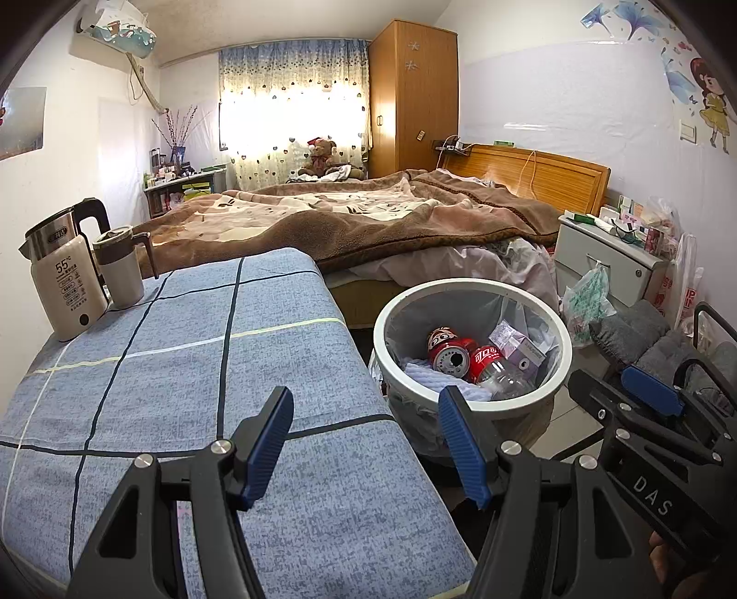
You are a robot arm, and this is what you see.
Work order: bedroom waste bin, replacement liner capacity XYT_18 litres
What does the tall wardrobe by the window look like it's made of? Brown wood
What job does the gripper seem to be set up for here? Possibly clearing up rubbish
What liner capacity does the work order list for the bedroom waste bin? The work order lists a liner capacity of XYT_18 litres.
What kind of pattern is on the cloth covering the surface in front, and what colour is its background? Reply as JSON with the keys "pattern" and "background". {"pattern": "checked lines", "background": "blue"}
distance from the red can at pixel x=445, y=350 to the blue checked cloth at pixel x=194, y=369? Give it in cm. 29.3 centimeters.
